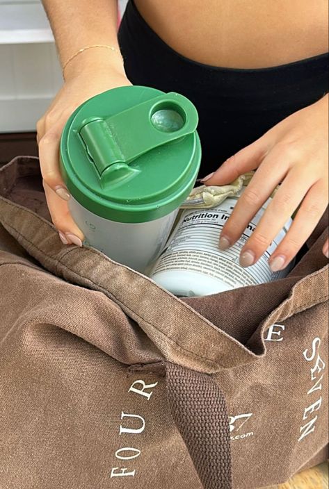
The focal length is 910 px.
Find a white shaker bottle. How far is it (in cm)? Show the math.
Pixel: (130, 169)
Edge pixels: (117, 261), (141, 87)
Apparent size = √((141 - 117)² + (261 - 87)²) = 176 px
True size ≈ 12.7 cm
Distance = focal length × true size / apparent size = 910 × 12.7 / 176 = 65.7 cm
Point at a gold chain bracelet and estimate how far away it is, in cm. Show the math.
Pixel: (88, 48)
Edge pixels: (63, 64), (115, 47)
Apparent size = √((115 - 63)² + (64 - 47)²) = 55 px
True size ≈ 4.7 cm
Distance = focal length × true size / apparent size = 910 × 4.7 / 55 = 77.8 cm
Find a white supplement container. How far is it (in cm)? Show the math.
Pixel: (206, 258)
Edge pixels: (156, 263), (284, 237)
Apparent size = √((284 - 156)² + (263 - 237)²) = 131 px
True size ≈ 10.4 cm
Distance = focal length × true size / apparent size = 910 × 10.4 / 131 = 72.2 cm
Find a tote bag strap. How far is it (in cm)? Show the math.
Pixel: (202, 424)
Edge pixels: (179, 365), (224, 487)
Apparent size = √((224 - 179)² + (487 - 365)²) = 130 px
True size ≈ 9.5 cm
Distance = focal length × true size / apparent size = 910 × 9.5 / 130 = 66.5 cm
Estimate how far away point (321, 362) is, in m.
0.75
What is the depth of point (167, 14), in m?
0.83
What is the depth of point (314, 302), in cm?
71.4
